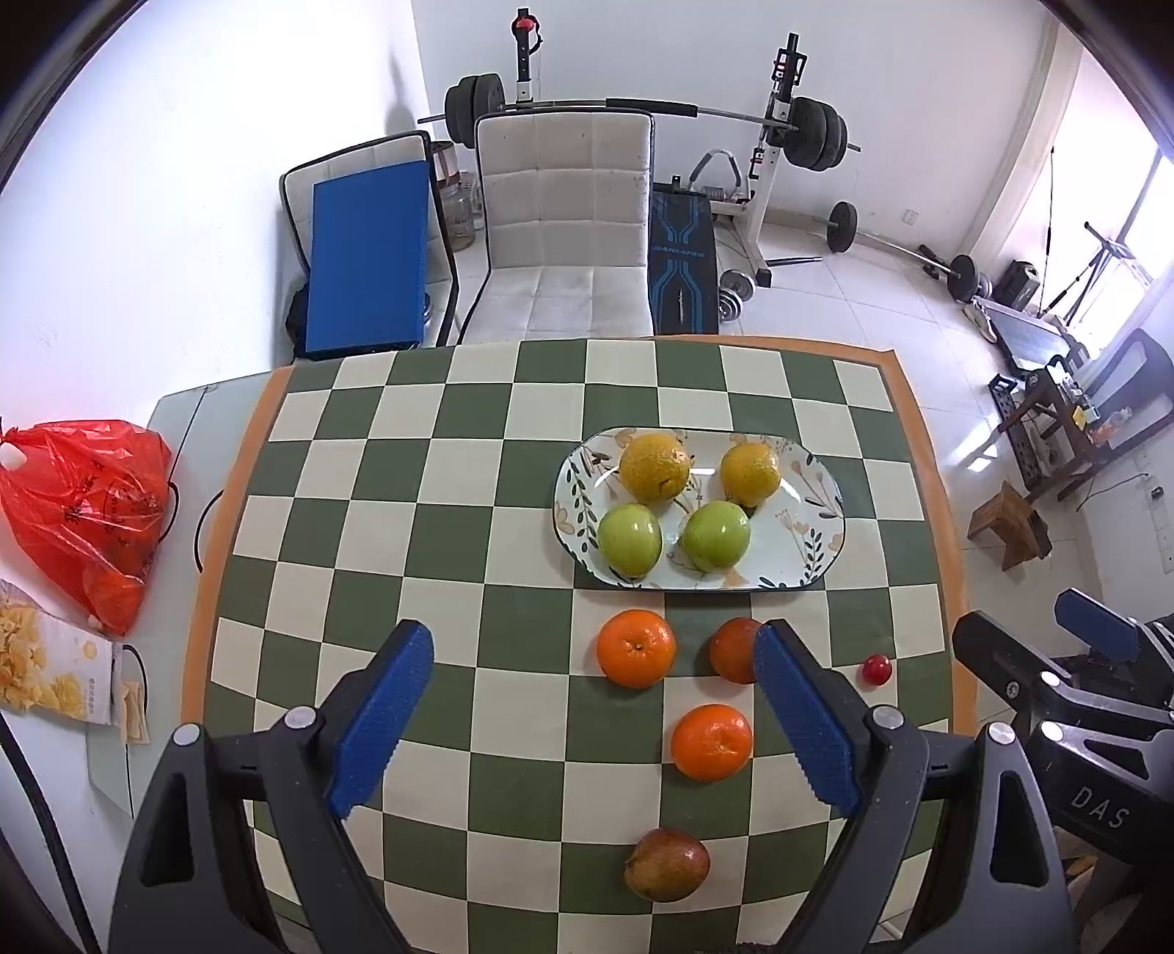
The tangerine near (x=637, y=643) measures 0.061 meters across.
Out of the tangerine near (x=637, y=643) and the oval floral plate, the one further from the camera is the oval floral plate.
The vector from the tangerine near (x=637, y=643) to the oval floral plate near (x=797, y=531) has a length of 0.198 meters.
